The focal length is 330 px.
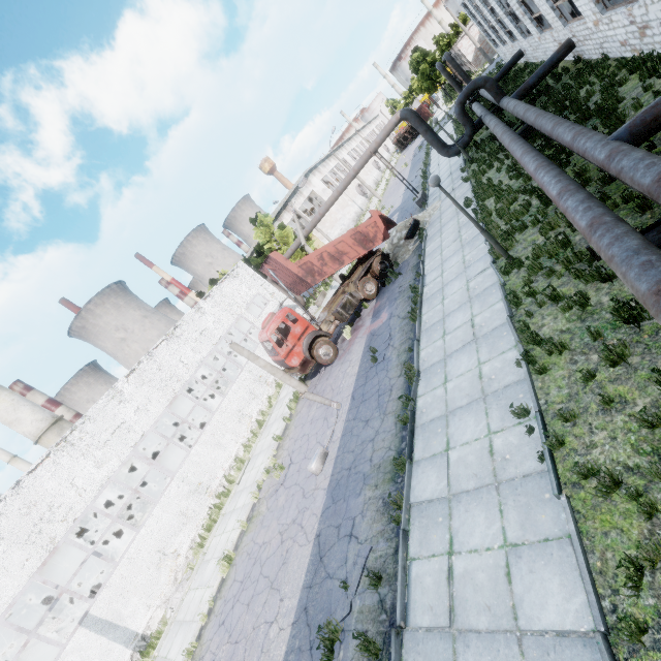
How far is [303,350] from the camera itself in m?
16.3

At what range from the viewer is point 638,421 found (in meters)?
4.63

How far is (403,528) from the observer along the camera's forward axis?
6.57 m

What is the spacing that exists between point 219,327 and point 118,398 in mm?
7985

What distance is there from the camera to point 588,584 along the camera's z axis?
3.88 metres

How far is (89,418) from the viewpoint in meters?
16.0

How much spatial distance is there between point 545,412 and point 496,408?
1.03m

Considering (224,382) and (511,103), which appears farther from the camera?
(224,382)

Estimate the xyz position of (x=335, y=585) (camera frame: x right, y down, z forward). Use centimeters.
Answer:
(10, 558, 725)

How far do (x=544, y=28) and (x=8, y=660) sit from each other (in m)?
50.7

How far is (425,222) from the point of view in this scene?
64.0 ft

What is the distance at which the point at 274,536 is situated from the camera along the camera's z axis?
10.7 m

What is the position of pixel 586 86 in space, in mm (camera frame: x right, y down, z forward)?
(9547, -9123, 12344)

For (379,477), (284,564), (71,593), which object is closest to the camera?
(379,477)

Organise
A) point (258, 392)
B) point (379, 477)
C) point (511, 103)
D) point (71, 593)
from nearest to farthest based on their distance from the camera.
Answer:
point (379, 477) < point (71, 593) < point (511, 103) < point (258, 392)

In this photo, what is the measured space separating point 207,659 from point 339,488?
19.9ft

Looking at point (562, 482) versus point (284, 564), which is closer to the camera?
point (562, 482)

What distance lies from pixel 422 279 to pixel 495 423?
348 inches

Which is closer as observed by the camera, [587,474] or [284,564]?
[587,474]

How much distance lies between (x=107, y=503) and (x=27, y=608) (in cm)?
745

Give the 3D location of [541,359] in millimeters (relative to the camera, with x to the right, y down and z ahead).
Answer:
(4246, 592, 6645)

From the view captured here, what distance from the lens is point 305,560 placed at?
28.3 ft

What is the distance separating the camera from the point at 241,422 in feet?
68.0
